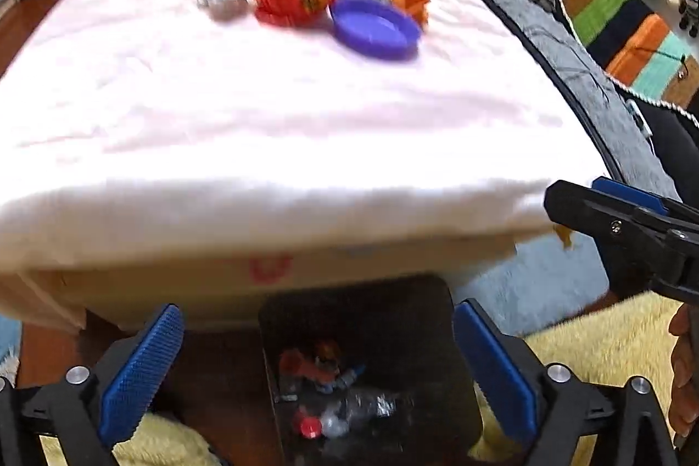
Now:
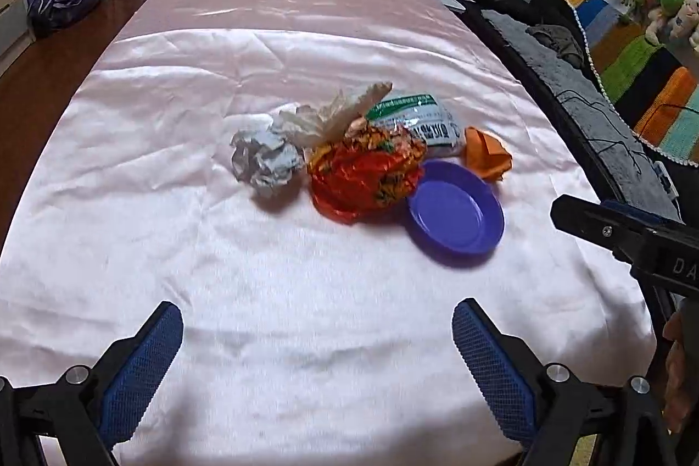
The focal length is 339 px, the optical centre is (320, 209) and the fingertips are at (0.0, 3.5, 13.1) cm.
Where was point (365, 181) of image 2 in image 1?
out of view
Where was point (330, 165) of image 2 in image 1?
out of view
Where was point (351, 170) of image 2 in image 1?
out of view
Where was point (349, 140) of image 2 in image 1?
out of view
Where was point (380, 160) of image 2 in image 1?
out of view
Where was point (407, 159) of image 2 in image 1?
out of view
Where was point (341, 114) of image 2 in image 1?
out of view
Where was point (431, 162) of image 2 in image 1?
[358, 0]
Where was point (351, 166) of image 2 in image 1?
out of view
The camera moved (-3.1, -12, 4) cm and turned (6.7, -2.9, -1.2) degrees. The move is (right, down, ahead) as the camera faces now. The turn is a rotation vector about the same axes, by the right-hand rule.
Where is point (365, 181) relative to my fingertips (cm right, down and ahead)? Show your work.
In image 1: out of view, so can't triangulate
Estimated depth ~ 19.3 cm
Right of the camera = (x - centre x) * depth / focal length = (365 - 320) * 19.3 / 339 = 2.6 cm
Down from the camera = (y - centre y) * depth / focal length = (181 - 209) * 19.3 / 339 = -1.6 cm
From the fingertips = (right, down, depth) - fingertips = (2.6, -1.6, 19.3) - (0.0, 3.5, 13.1) = (2.6, -5.1, 6.2) cm
Between the fingers? no
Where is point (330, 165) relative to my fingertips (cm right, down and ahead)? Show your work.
In image 1: out of view, so can't triangulate
Estimated depth ~ 19.9 cm
Right of the camera = (x - centre x) * depth / focal length = (330 - 320) * 19.9 / 339 = 0.6 cm
Down from the camera = (y - centre y) * depth / focal length = (165 - 209) * 19.9 / 339 = -2.6 cm
From the fingertips = (right, down, depth) - fingertips = (0.6, -2.6, 19.9) - (0.0, 3.5, 13.1) = (0.6, -6.1, 6.8) cm
Between the fingers? no
